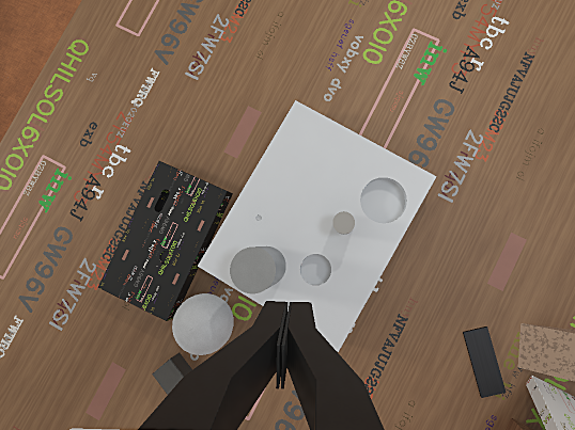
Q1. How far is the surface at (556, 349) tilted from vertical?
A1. ~60 deg

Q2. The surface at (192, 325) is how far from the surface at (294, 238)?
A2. ~14.1 centimetres

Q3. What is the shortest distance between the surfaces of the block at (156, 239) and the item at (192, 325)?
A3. ~1.1 centimetres

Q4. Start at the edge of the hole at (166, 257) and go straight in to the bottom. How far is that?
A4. ~0.3 centimetres

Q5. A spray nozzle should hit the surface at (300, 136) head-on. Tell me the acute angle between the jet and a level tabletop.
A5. ~90 deg

